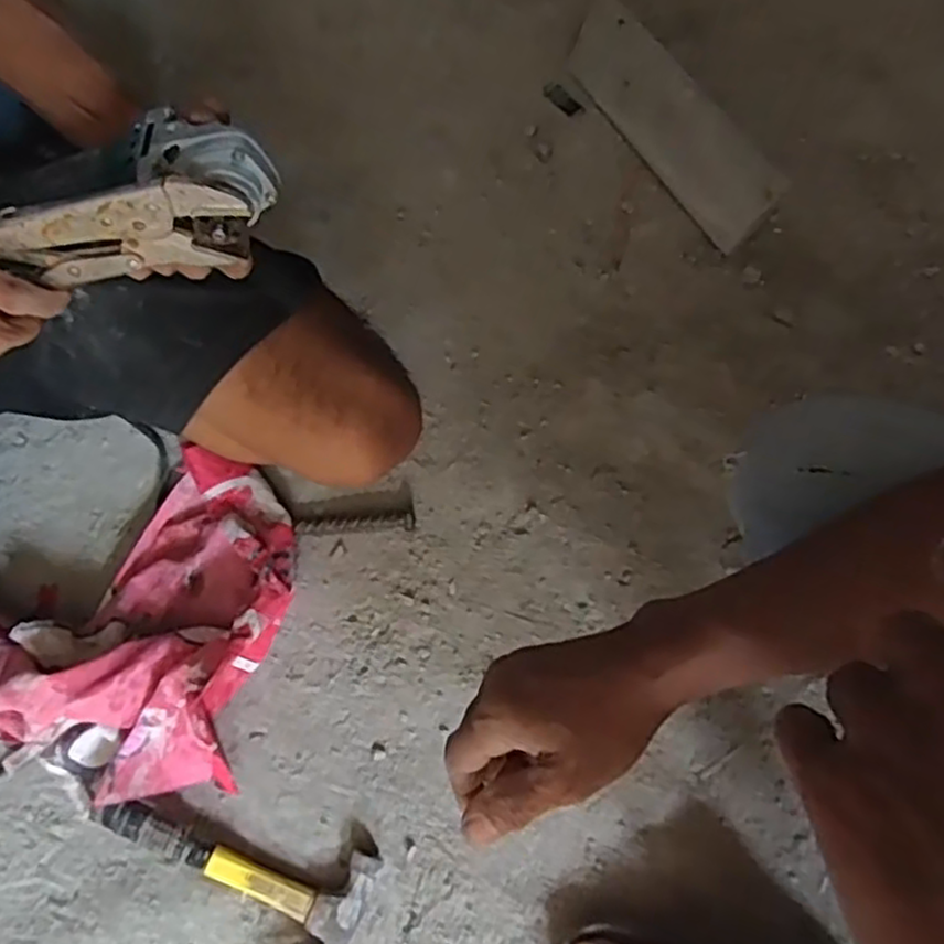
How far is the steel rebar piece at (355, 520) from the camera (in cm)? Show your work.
Edge pixels: (294, 524), (415, 519)
Real span ~ 11.2 cm
Span in the image = sqrt((415 - 294)**2 + (524 - 519)**2) = 121 px
Focal length ~ 800 px
Distance = focal length * real span / span in the image = 800 * 11.2 / 121 = 74.0 cm
